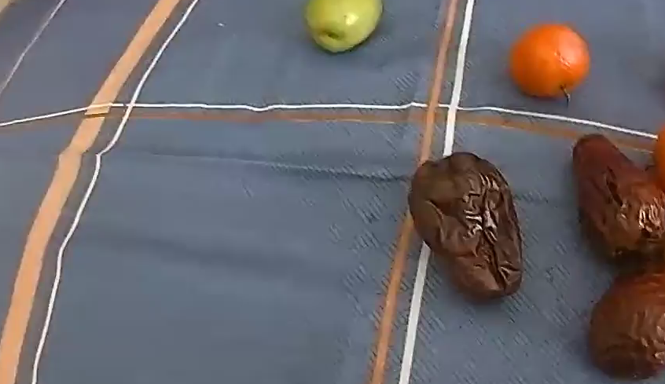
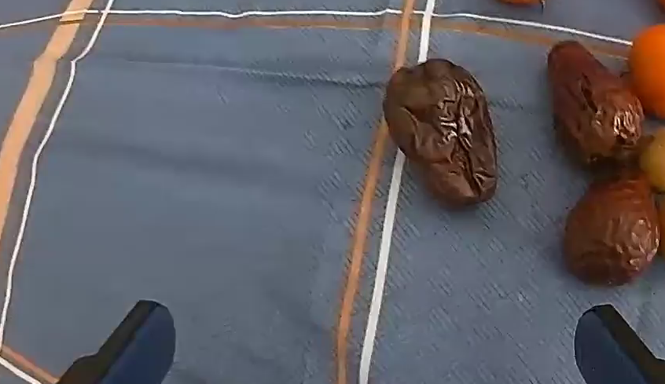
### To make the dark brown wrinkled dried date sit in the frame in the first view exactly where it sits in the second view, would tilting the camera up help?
No

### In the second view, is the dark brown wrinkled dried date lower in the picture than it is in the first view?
No

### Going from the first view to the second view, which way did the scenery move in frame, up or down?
Up

